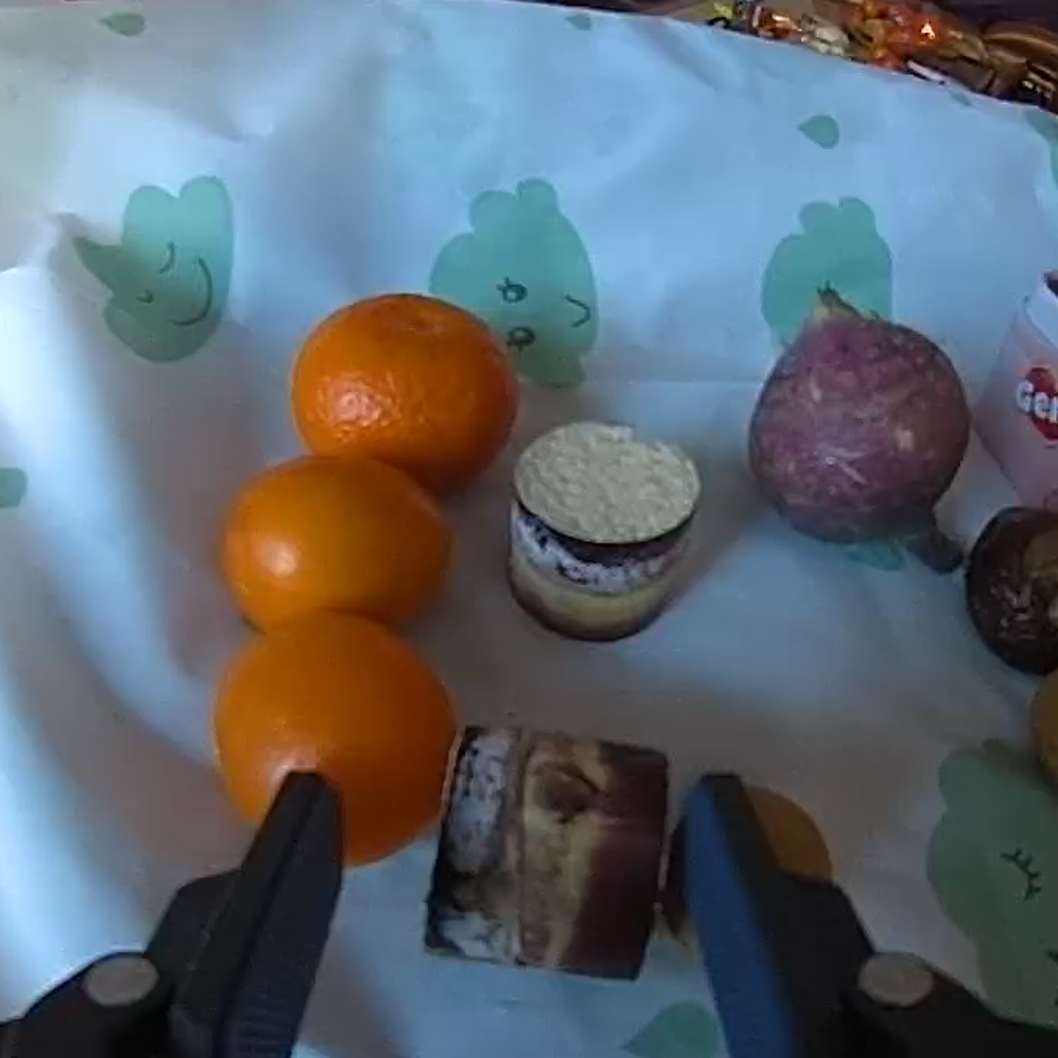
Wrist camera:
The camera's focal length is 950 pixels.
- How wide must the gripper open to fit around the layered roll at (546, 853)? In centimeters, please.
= 2.9
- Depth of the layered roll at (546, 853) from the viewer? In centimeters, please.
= 11.5
